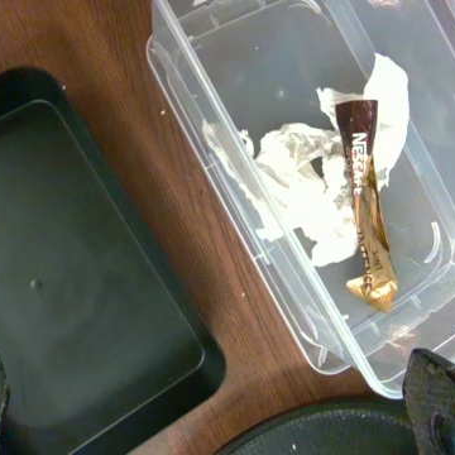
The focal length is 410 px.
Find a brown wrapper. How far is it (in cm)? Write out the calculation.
Position in the image: (376, 286)
Edge pixels: (361, 102), (373, 306)
Size in the image = sqrt((373 - 361)^2 + (306 - 102)^2) = 204 px
Real size: about 16.8 cm
Distance from the camera = focal length * real size / size in the image = 410 * 16.8 / 204 = 33.8 cm
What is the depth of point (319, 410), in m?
0.34
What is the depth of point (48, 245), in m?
0.32
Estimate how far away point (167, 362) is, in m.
0.33
